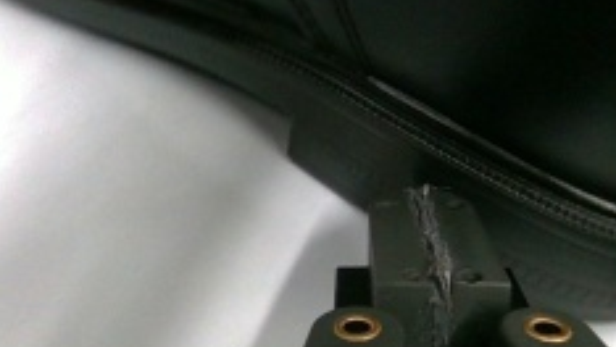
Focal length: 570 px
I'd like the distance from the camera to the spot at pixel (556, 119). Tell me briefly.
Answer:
Roughly 0.118m from the viewpoint.
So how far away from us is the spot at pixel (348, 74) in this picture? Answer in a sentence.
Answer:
That's 0.138m.
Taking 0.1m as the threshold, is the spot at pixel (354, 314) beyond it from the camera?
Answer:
No.
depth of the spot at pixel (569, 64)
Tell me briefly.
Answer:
0.108m from the camera.
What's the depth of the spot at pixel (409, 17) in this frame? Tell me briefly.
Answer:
Depth: 0.120m.
